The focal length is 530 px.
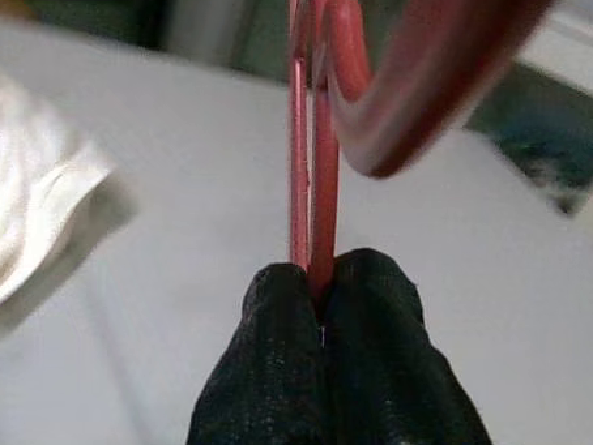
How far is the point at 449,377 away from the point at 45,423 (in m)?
0.23

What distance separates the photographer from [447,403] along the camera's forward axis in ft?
0.21

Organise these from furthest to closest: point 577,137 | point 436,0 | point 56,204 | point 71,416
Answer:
point 577,137
point 56,204
point 71,416
point 436,0

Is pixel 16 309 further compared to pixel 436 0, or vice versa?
pixel 16 309

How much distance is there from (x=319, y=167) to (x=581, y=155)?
3.280 ft

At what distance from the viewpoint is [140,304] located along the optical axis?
31.0cm

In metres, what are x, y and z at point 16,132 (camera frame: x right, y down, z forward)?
(-0.182, -0.058, 0.332)

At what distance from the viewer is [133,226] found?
36.4 centimetres

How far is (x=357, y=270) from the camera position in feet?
0.28

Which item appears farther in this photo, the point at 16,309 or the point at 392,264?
the point at 16,309

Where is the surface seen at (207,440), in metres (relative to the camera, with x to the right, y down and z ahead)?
(-0.011, 0.026, 0.061)

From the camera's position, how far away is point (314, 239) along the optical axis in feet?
0.29

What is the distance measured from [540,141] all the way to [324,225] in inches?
39.77

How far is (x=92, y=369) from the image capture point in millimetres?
265

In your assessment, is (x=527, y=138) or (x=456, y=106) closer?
(x=456, y=106)

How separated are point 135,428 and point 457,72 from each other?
24.3 cm

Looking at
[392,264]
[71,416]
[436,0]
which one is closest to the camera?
[436,0]

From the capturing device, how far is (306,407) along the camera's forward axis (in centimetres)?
6.1

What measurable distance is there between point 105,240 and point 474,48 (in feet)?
1.07

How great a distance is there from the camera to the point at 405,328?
7.3 cm

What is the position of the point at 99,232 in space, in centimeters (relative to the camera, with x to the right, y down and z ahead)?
(-13.3, 0.7, 34.7)

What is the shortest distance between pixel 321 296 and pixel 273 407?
0.03 meters

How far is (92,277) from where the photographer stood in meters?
0.31
